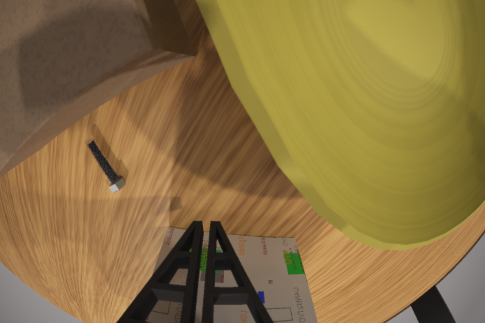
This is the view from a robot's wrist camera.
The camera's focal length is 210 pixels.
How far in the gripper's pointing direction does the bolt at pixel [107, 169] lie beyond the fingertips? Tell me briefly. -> Looks like 0.019 meters.
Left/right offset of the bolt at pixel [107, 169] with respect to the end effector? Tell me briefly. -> 0.055 meters left.
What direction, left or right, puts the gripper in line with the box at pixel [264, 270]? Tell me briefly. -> Pretty sure it's right.
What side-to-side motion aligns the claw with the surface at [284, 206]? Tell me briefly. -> Probably 0.041 meters right.
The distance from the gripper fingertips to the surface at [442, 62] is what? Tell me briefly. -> Distance is 0.164 meters.
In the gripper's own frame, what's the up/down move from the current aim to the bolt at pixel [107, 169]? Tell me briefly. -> About 0.019 meters up.
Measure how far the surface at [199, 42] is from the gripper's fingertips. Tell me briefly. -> 0.081 meters, roughly.
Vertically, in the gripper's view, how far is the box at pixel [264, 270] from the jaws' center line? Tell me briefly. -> Should be 0.031 meters down.
